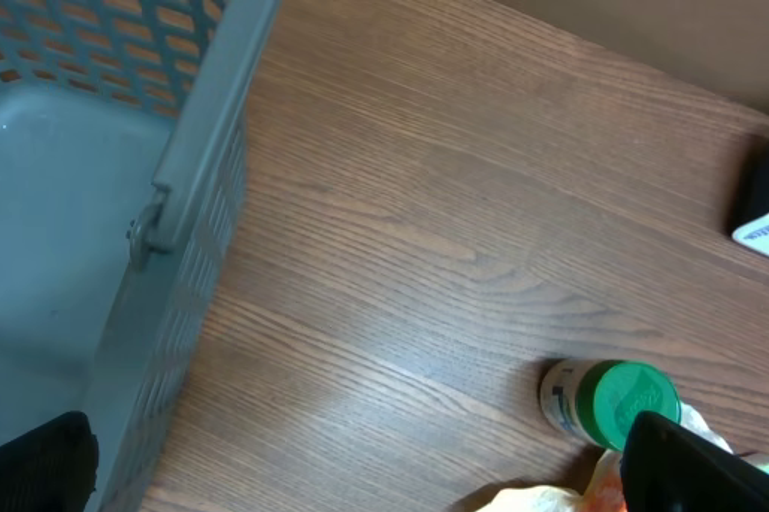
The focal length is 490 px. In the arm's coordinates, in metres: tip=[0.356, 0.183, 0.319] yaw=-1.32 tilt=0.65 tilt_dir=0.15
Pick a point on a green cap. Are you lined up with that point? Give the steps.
Green cap: at (626, 388)
Going straight down, the gripper lands at: (303, 381)
Offset right in the image ≈ 0.229 m
Offset up in the image ≈ -0.002 m
Image right, in the arm's axes = (cos(yaw), sin(yaw)) = (cos(-1.32), sin(-1.32)) = (0.248, -0.969)
Image up, in the arm's axes = (-sin(yaw), cos(yaw)) = (0.969, 0.248)
Move = offset right × image right + offset up × image up = 0.229 × (0.248, -0.969) + (-0.002) × (0.969, 0.248) = (0.055, -0.222) m
Goal = tip + move = (0.356, 0.183) + (0.055, -0.222) = (0.411, -0.039) m
Distance to move = √(0.055² + (-0.222)²) = 0.229 m
Lined up (within 0.02 m)? 0.229 ≥ 0.02, so no
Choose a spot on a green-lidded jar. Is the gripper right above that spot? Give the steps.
Green-lidded jar: at (596, 393)
Going straight down, the gripper lands at: (303, 381)
Offset right in the image ≈ 0.206 m
Offset up in the image ≈ -0.005 m
Image right, in the arm's axes = (cos(yaw), sin(yaw)) = (cos(-1.32), sin(-1.32)) = (0.248, -0.969)
Image up, in the arm's axes = (-sin(yaw), cos(yaw)) = (0.969, 0.248)
Move = offset right × image right + offset up × image up = 0.206 × (0.248, -0.969) + (-0.005) × (0.969, 0.248) = (0.046, -0.201) m
Goal = tip + move = (0.356, 0.183) + (0.046, -0.201) = (0.402, -0.018) m
Distance to move = √(0.046² + (-0.201)²) = 0.206 m
Lined up (within 0.02 m)? 0.206 ≥ 0.02, so no
